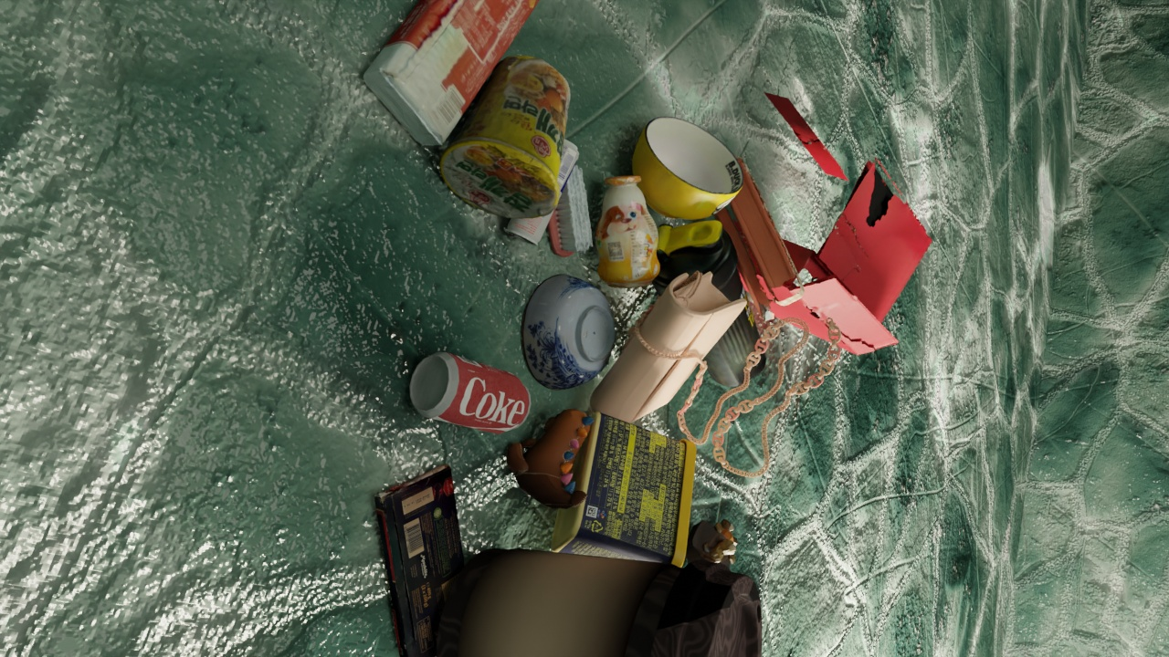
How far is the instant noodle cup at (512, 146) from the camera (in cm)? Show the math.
Edges: (508, 56), (508, 218)
True size ≈ 13.4 cm
Apparent size = 218 - 56 = 162 px
Focal length ≈ 840 px
Depth = focal length × true size / apparent size = 840 × 13.4 / 162 = 69.5 cm
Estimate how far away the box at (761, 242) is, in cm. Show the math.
Edges: (736, 160), (792, 282)
True size ≈ 15.0 cm
Apparent size = √((792 - 736)² + (282 - 160)²) = 134 px
Depth = focal length × true size / apparent size = 840 × 15.0 / 134 = 94.0 cm
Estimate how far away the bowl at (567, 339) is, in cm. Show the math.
Edges: (566, 274), (566, 389)
True size ≈ 11.0 cm
Apparent size = 389 - 274 = 115 px
Depth = focal length × true size / apparent size = 840 × 11.0 / 115 = 80.3 cm
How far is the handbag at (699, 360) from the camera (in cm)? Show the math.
Edges: (650, 306), (821, 384)
True size ≈ 17.9 cm
Apparent size = √((821 - 650)² + (384 - 306)²) = 188 px
Depth = focal length × true size / apparent size = 840 × 17.9 / 188 = 80.0 cm
